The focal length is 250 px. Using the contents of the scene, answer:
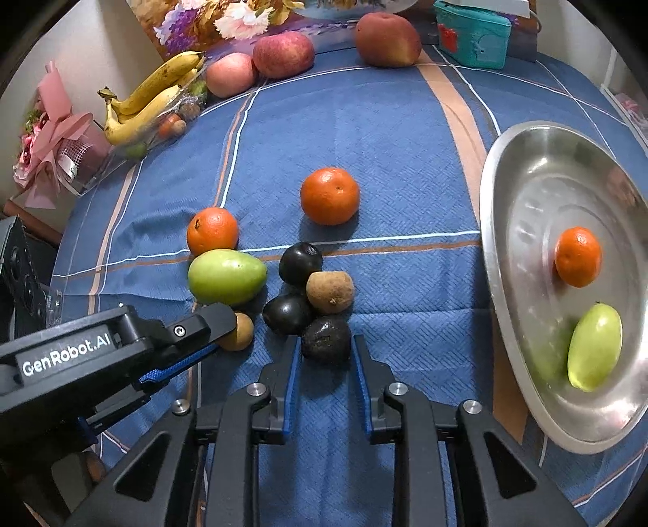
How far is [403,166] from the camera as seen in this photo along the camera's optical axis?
0.156 metres

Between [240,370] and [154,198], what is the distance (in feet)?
0.755

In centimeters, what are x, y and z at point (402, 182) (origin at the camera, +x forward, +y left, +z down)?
(15.4, -5.4, -6.5)

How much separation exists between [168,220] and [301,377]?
0.194 metres

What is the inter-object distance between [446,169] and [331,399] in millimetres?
167

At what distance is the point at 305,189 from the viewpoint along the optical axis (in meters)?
0.142

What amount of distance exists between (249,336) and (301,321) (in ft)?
0.119

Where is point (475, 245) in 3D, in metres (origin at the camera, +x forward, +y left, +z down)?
(0.129, -0.092, -0.020)

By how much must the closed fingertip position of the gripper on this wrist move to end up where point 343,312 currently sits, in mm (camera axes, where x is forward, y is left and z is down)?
(13, -11, -17)

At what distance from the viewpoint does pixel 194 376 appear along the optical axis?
15.7cm

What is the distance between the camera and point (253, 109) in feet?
0.742

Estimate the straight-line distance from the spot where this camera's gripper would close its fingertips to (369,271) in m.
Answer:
0.051

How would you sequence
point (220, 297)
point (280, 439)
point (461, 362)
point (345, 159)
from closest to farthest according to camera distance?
point (280, 439), point (461, 362), point (220, 297), point (345, 159)

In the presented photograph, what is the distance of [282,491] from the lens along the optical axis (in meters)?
0.116

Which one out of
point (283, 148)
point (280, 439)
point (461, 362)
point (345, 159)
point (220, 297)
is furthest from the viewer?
point (283, 148)

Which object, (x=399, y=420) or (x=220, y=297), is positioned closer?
(x=399, y=420)

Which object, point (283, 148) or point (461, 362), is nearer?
point (461, 362)

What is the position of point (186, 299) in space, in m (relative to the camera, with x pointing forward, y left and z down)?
(0.176, 0.109, 0.017)

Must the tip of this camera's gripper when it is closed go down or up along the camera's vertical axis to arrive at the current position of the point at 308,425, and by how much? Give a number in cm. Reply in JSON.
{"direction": "down", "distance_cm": 5.0}

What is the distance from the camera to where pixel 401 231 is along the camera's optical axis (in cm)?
14.6

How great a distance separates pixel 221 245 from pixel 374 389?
0.435 feet

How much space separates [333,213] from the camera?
0.142m

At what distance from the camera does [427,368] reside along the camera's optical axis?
0.121 meters

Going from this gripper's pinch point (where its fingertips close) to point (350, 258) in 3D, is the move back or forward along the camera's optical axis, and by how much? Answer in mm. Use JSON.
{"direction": "forward", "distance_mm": 21}

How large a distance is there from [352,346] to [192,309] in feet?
0.418

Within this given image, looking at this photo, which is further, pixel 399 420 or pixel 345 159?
pixel 345 159

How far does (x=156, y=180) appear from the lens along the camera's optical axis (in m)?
0.247
